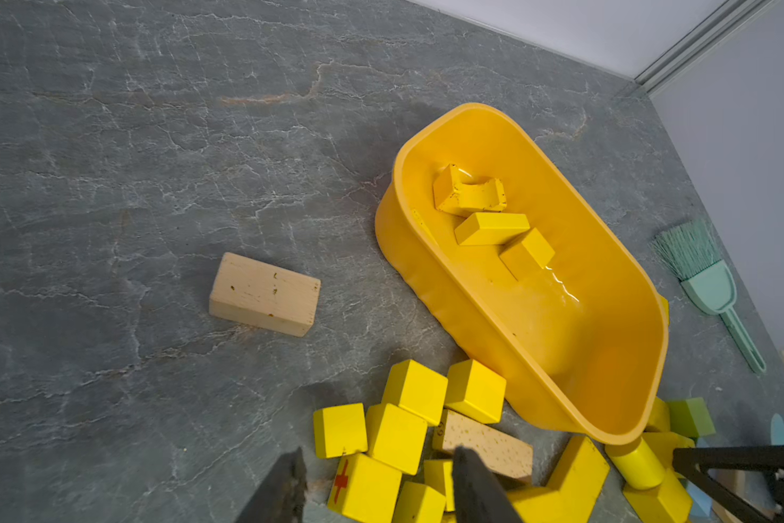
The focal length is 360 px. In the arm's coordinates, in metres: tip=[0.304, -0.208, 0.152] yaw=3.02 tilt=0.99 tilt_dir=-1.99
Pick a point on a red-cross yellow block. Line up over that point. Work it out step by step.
Red-cross yellow block: at (365, 490)
Where the gripper would land: (275, 466)
Offset right in the image ≈ 0.044 m
Offset up in the image ≈ -0.011 m
Image right, in the arm's axes = (cos(yaw), sin(yaw)) = (cos(3.02), sin(3.02)) = (-0.993, 0.121)
Image up, in the arm's axes = (-sin(yaw), cos(yaw)) = (-0.121, -0.993)
Move = offset right × image right + offset up × image up = 0.044 × (-0.993, 0.121) + (-0.011) × (-0.121, -0.993) = (-0.042, 0.016) m
Goal = tip + move = (0.304, -0.208) + (-0.042, 0.016) = (0.262, -0.192) m
Length of the move = √((-0.042)² + 0.016²) = 0.045 m
Lined up already (within 0.02 m)? 0.045 ≥ 0.02, so no
